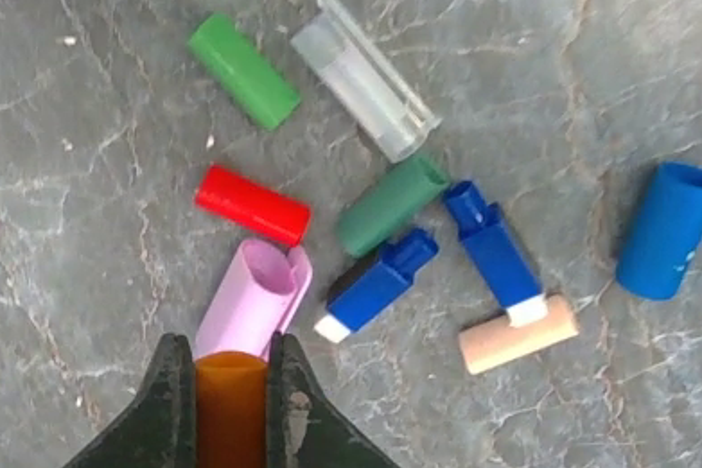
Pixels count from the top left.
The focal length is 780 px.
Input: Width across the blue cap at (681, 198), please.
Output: 15 millimetres.
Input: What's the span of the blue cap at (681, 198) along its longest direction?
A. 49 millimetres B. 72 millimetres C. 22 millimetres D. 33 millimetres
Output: D. 33 millimetres
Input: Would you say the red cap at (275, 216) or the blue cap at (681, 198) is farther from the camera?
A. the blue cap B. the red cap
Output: B. the red cap
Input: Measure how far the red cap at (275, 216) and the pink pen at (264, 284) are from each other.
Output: 19 millimetres.
